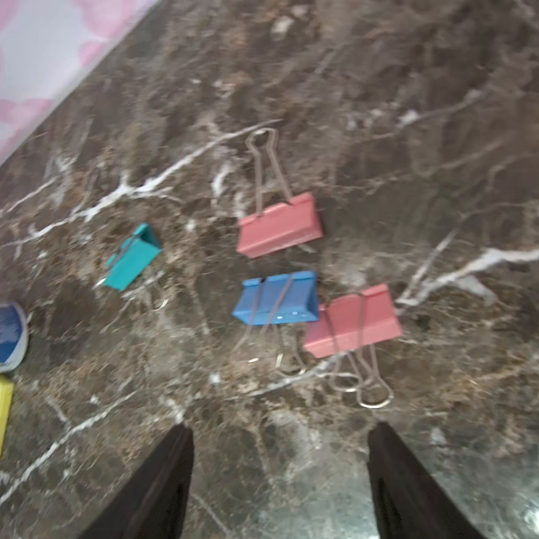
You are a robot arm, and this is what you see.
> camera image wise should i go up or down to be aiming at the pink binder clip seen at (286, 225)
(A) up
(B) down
A
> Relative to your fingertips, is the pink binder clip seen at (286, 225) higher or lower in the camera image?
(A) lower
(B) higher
B
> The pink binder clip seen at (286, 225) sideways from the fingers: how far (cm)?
0.5 centimetres to the right
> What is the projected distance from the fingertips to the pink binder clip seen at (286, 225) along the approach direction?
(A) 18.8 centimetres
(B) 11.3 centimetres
B
